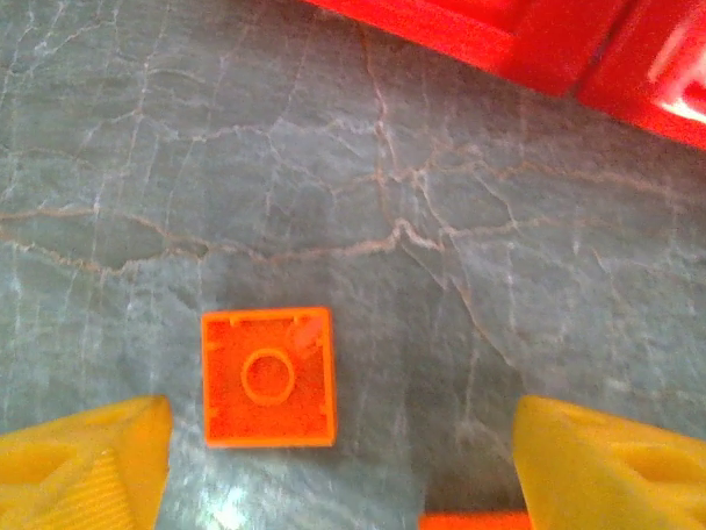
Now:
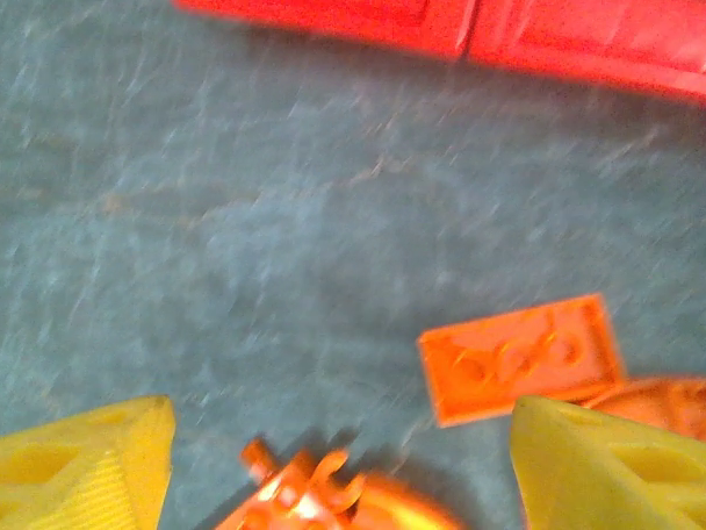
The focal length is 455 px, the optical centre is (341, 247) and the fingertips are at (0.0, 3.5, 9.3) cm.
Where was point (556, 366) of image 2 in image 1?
out of view
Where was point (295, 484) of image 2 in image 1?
out of view
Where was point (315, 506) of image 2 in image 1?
out of view
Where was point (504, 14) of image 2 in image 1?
[668, 45]
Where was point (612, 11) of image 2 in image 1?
out of view
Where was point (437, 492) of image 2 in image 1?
out of view
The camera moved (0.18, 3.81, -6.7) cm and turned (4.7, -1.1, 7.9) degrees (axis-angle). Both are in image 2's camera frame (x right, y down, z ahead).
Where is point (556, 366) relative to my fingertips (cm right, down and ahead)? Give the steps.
Same point in image 1: out of view, so can't triangulate
Estimated depth ≈ 15.8 cm
Right of the camera = (x - centre x) · depth / focal length = (556 - 341) · 15.8 / 455 = 7.5 cm
Down from the camera = (y - centre y) · depth / focal length = (366 - 247) · 15.8 / 455 = 4.1 cm
Offset = (right, down, depth) - fingertips = (7.5, 4.1, 15.8) - (0.0, 3.5, 9.3) = (7.5, 0.6, 6.5) cm
Between the fingers? no
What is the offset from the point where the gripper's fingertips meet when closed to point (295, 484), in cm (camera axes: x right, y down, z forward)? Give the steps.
Same point in image 1: out of view, so can't triangulate
Estimated depth ≈ 15.7 cm
Right of the camera = (x - centre x) · depth / focal length = (295 - 341) · 15.7 / 455 = -1.6 cm
Down from the camera = (y - centre y) · depth / focal length = (484 - 247) · 15.7 / 455 = 8.2 cm
Offset = (right, down, depth) - fingertips = (-1.6, 8.2, 15.7) - (0.0, 3.5, 9.3) = (-1.6, 4.7, 6.4) cm
Between the fingers? no
